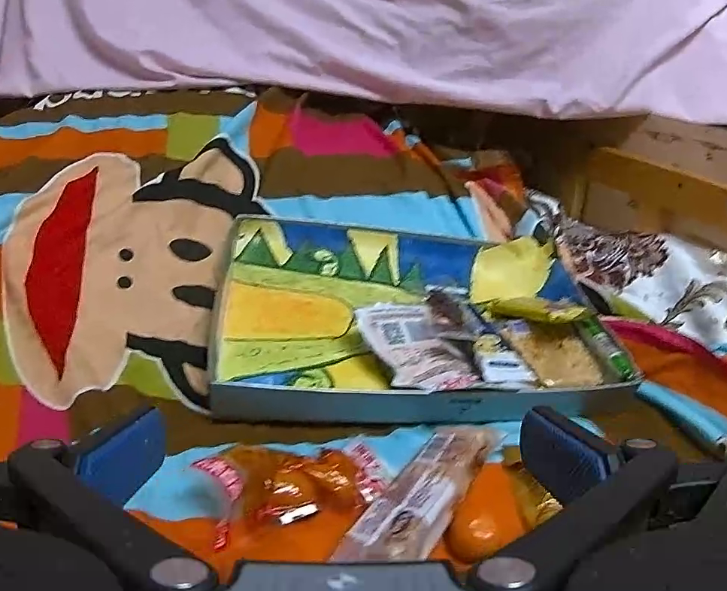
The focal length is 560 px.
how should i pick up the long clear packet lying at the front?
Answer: grip it gently across its narrow middle so you don't crush what's inside.
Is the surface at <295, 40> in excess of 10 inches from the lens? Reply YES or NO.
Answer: YES
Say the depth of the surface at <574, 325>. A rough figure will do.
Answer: Depth: 20 inches.
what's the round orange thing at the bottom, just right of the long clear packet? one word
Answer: fruit
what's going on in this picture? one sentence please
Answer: a gripper is held over a colorful blanket with a monkey face on it, where some packaged snacks sit in a shallow painted box and others lie in front of it.
